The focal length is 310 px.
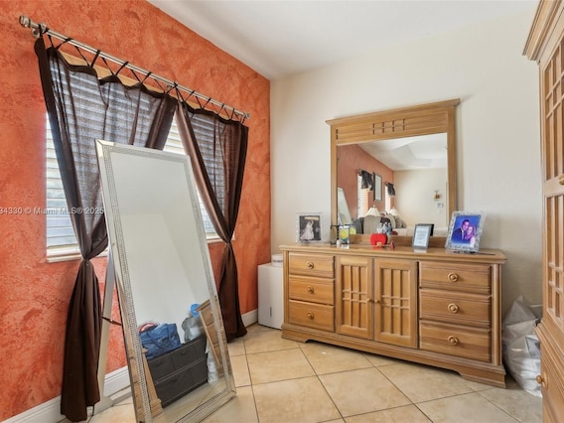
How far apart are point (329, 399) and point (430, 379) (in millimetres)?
759

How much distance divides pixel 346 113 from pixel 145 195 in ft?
6.99

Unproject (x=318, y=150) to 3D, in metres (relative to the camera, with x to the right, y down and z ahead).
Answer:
(0.39, -0.65, 3.29)

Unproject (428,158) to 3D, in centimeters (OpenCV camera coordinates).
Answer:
(129, -47, 269)

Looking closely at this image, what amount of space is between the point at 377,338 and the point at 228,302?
133 cm

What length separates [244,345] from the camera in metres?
2.77

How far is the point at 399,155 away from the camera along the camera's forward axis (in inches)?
111

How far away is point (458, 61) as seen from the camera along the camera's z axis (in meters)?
2.56

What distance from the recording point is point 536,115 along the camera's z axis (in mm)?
2267

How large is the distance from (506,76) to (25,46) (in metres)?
3.19

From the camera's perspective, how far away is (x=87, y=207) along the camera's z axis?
1.84 meters

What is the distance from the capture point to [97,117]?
192 cm

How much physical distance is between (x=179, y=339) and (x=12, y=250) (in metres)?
0.96

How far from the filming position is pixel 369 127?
2951 mm

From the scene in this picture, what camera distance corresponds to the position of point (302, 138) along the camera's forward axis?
339 centimetres

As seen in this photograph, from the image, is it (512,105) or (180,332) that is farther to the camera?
(512,105)

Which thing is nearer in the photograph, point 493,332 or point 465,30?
point 493,332

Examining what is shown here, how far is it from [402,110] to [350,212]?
3.47 ft

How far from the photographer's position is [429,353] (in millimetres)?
2216

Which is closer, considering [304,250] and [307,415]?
[307,415]

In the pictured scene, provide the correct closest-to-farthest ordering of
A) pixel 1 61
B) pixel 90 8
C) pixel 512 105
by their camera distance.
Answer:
pixel 1 61
pixel 90 8
pixel 512 105

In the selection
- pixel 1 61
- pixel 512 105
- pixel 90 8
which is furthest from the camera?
pixel 512 105

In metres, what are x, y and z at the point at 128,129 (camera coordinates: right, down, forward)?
(-1.00, -0.54, 2.08)
